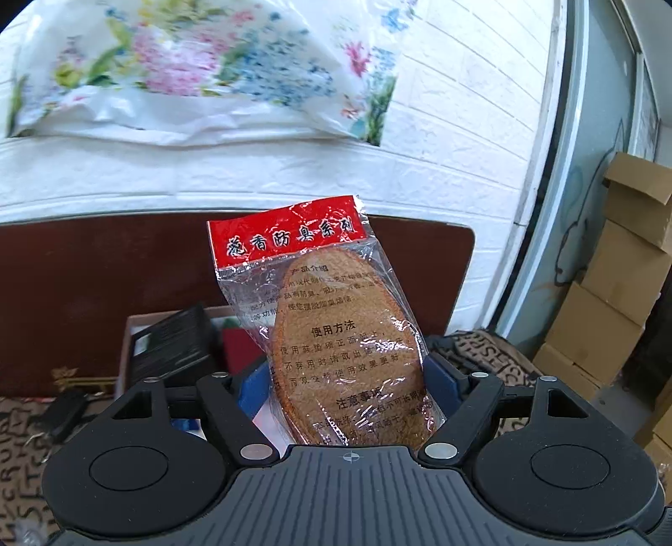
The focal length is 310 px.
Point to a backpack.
There isn't a backpack in this view.

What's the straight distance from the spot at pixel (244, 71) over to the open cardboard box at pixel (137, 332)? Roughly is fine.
12 inches

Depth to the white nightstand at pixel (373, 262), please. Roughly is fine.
I'd need a view that shows the white nightstand, and this one doesn't.

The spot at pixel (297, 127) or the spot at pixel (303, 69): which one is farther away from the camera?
The spot at pixel (297, 127) is more distant.

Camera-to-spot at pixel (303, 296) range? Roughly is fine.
I'd estimate 6 inches.

